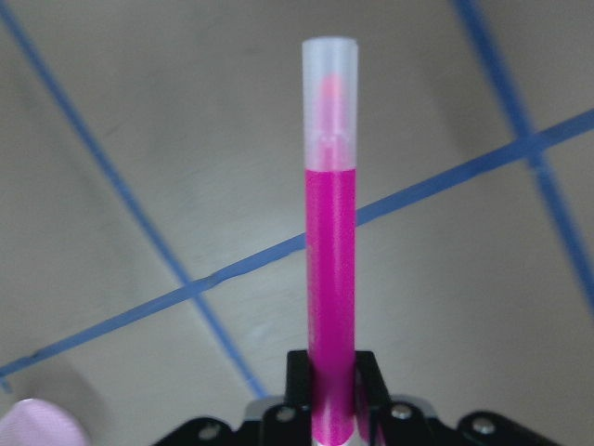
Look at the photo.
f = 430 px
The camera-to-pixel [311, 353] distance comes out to 14.2 cm.
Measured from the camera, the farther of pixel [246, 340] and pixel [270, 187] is pixel [246, 340].
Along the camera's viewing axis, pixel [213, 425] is 10.7 cm out.
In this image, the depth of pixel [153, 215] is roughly 29.8 cm.
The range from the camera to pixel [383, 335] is 29.1 cm.
